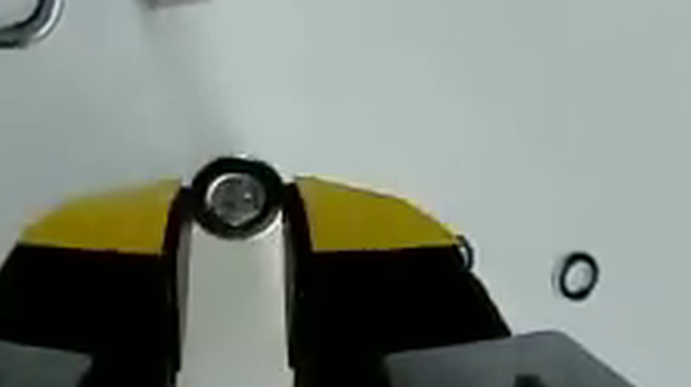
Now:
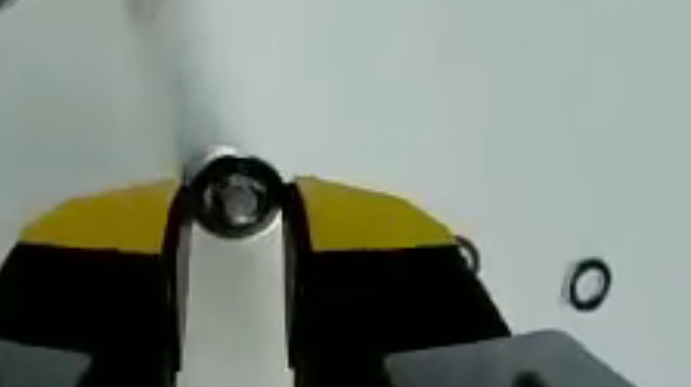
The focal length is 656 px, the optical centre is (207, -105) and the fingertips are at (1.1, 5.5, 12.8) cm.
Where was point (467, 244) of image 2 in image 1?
[465, 243]
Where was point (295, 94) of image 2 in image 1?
[299, 109]
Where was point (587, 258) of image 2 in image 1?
[574, 251]
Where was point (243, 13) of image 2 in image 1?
[250, 40]
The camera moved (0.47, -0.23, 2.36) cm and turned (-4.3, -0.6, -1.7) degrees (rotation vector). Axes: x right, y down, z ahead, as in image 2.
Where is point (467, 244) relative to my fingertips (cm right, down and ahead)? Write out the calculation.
Match in image 1: (465, 243)
Lens distortion: noticeable, but triangulation still works here
Without the rotation = (465, 243) rotated by (4.3, 0.6, 1.7) degrees = (454, 191)
Parallax in y = 191 - 244 = -53 px
Pixels from centre = 191 - (-105) = 296 px
Depth = (focal length · move down - pixels from centre · move ahead) / parallax = (656 · (-0.23) - 296 · 2.36) / (-53) = (-150.88 - 698.56) / (-53) = -849.44 / (-53) = 16.0 cm
Right of the camera ≈ 7.5 cm
Down from the camera ≈ 10.2 cm
Offset = (right, down, depth) - fingertips = (7.5, 10.2, 16.0) - (1.1, 5.5, 12.8) = (6.4, 4.7, 3.2) cm
Between the fingers? no
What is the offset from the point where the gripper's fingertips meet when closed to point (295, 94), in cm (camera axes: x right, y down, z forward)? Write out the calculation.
Match in image 1: (299, 109)
Lens distortion: too large to triangulate
Depth ≈ 18.1 cm
Right of the camera ≈ 2.5 cm
Down from the camera ≈ 5.7 cm
Offset = (right, down, depth) - fingertips = (2.5, 5.7, 18.1) - (1.1, 5.5, 12.8) = (1.4, 0.2, 5.3) cm
Between the fingers? no
